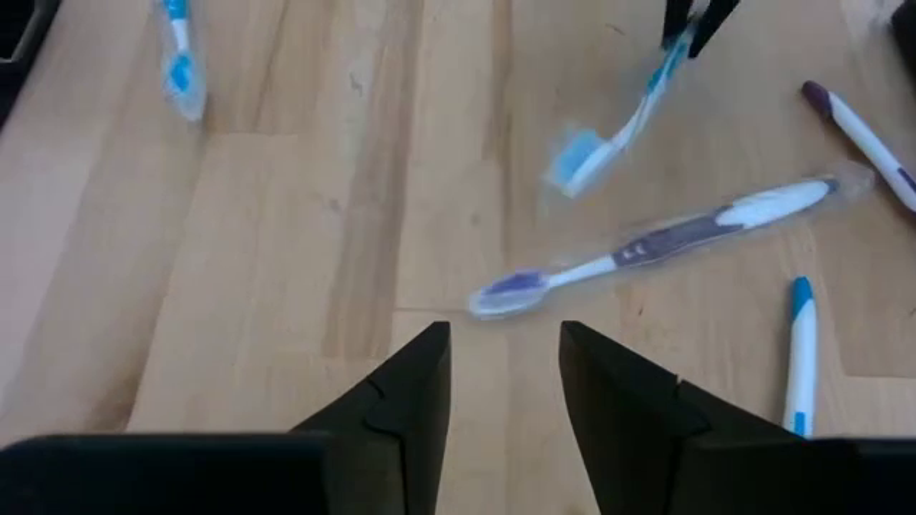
Q: Horizontally speaking, is the blue toothbrush at (182, 77) between the plastic-wrapped toothbrush at (513, 295) and the right edge of the image?
A: no
Q: If a robot mixed up left and right and fetched what it thought was the left one of the blue toothbrush at (182, 77) and the plastic-wrapped toothbrush at (513, 295) in this image, which would it bring, the plastic-wrapped toothbrush at (513, 295) or the blue toothbrush at (182, 77)?
A: the plastic-wrapped toothbrush
